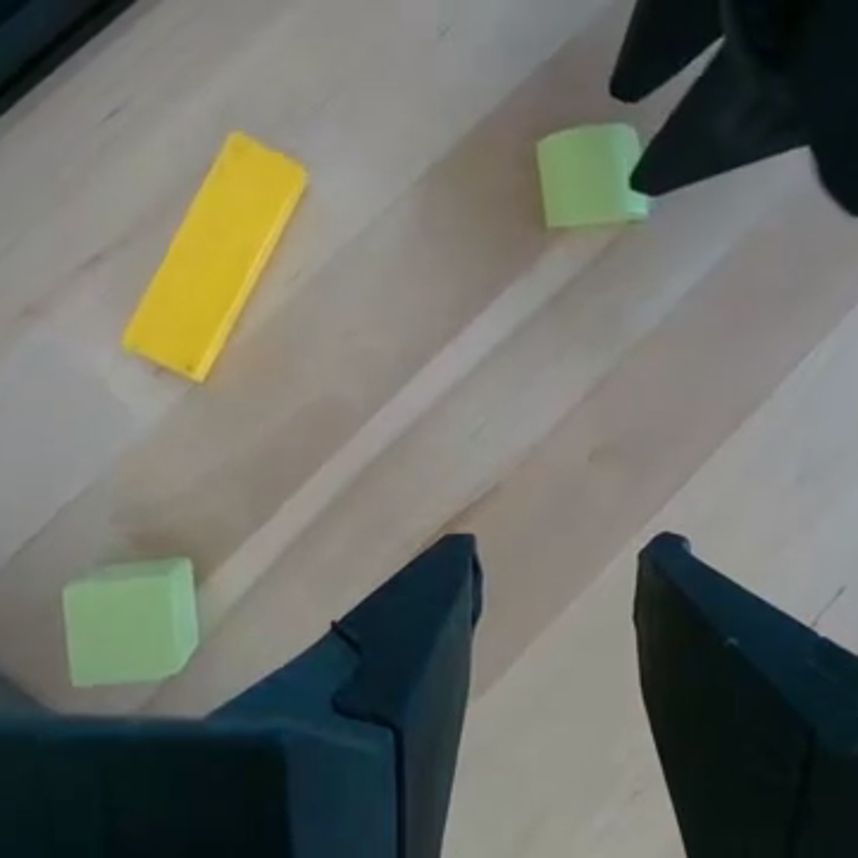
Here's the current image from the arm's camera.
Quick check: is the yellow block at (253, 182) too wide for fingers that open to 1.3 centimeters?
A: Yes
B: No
A
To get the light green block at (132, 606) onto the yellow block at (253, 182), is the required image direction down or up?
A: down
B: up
B
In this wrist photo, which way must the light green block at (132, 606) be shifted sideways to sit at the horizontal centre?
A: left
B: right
B
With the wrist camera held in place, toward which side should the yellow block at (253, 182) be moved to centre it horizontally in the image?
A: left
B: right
B
